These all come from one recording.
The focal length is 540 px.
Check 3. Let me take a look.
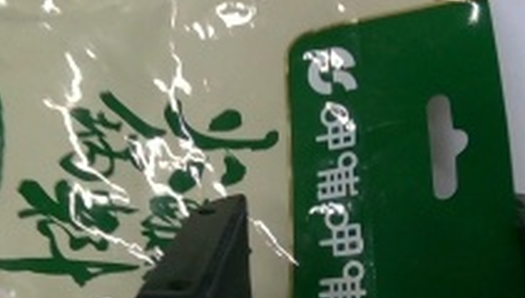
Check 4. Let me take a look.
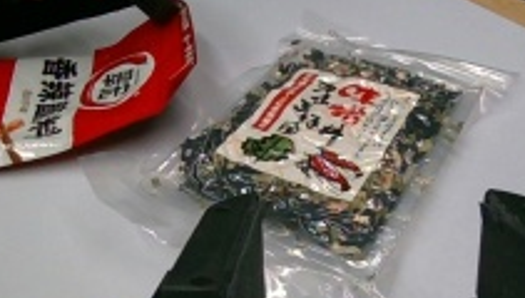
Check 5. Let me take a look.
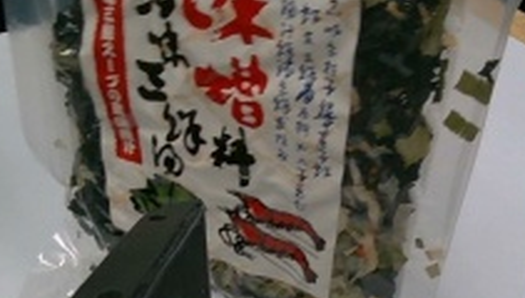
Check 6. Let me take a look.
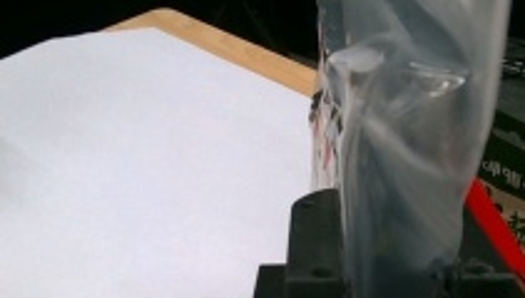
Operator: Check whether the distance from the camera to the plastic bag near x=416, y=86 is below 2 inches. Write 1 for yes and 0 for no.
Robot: 0
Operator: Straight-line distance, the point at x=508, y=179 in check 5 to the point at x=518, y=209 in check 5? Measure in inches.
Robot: 1.0 inches.
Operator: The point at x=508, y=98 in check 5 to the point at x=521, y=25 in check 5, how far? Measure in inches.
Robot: 5.6 inches.
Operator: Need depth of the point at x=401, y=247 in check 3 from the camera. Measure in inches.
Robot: 4.1 inches.
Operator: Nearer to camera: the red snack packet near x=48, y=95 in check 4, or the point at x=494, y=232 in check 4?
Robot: The point at x=494, y=232 in check 4.
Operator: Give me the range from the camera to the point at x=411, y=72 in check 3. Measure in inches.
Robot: 4.6 inches.
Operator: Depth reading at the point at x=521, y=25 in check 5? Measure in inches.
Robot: 19.4 inches.
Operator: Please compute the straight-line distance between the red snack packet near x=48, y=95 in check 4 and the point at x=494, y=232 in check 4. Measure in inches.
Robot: 16.7 inches.
